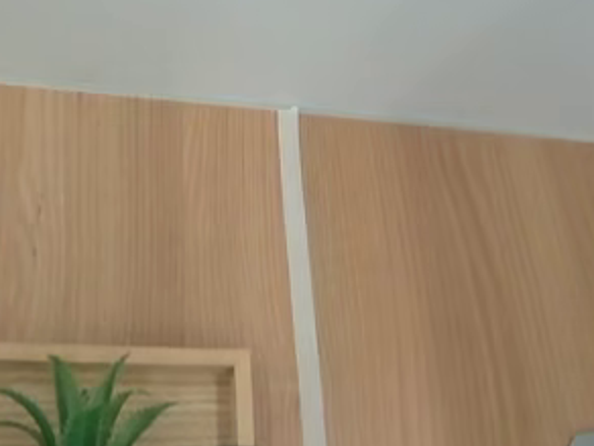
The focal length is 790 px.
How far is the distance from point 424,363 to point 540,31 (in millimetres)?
186

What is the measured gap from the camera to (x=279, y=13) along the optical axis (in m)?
0.394

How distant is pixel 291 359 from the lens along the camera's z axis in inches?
15.62

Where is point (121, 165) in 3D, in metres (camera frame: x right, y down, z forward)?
(-0.093, -0.030, 0.421)

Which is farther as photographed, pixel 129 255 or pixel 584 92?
pixel 584 92

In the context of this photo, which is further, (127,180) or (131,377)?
(127,180)

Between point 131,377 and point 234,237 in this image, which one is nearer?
point 131,377

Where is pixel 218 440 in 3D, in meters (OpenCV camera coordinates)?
(-0.036, 0.101, 0.360)

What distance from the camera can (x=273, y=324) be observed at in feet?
1.320

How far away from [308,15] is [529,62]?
13.3 centimetres

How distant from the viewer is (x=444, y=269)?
0.444m

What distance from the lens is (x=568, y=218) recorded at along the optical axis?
1.589 feet

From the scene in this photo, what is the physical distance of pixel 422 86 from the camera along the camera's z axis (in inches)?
17.89

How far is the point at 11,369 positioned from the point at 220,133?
6.82 inches

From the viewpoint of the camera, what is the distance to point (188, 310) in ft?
1.292

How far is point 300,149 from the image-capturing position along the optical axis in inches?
17.93

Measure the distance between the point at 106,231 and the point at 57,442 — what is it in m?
0.124

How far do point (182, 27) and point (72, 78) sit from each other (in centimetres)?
7.3

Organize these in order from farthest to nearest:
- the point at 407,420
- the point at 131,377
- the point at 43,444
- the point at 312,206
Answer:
the point at 312,206 → the point at 407,420 → the point at 131,377 → the point at 43,444

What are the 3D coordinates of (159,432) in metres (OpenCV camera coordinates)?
(-0.062, 0.095, 0.354)

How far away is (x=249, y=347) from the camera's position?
0.394 metres

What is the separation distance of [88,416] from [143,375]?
0.071m

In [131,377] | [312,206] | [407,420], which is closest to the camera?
[131,377]
